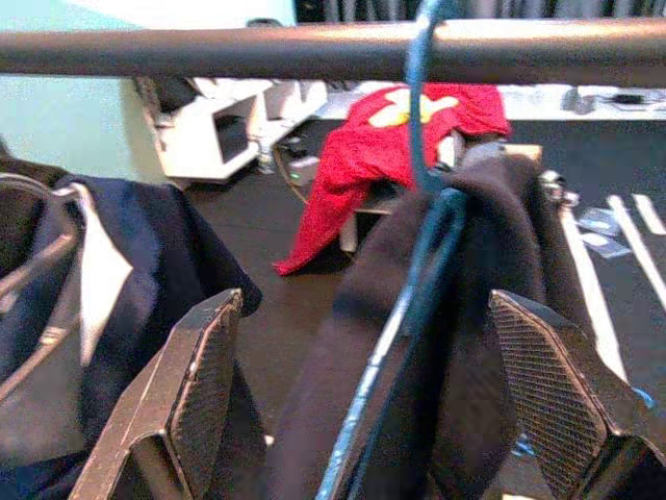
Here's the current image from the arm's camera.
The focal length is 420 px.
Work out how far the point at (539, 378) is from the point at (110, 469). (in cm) 7.9
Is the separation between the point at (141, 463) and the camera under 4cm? No
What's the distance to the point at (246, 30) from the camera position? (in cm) 14.8
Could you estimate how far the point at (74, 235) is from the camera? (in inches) 12.3
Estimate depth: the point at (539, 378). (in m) 0.088
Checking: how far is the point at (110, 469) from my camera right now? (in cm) 6.3
